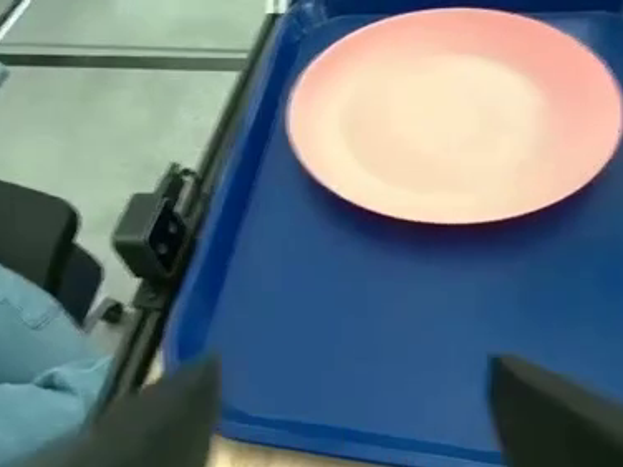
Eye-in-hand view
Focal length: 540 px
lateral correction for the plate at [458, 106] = Right.
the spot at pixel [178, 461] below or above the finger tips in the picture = Below.
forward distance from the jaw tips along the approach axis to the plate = 385 mm.
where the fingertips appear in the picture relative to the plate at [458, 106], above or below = Below.
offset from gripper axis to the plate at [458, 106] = 120 mm right and 49 mm up.
